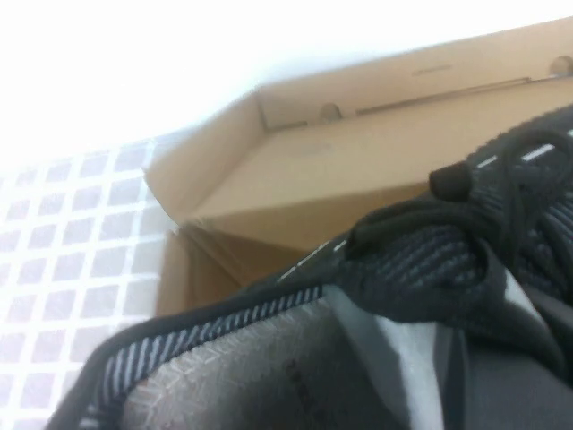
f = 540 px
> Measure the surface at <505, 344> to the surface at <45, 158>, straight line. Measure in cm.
approximately 66.4 centimeters
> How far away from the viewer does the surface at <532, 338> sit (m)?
approximately 0.092 meters
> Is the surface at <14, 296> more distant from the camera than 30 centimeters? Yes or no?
yes
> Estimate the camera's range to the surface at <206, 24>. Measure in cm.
approximately 45.9 centimeters
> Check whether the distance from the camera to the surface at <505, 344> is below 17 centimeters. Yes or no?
yes
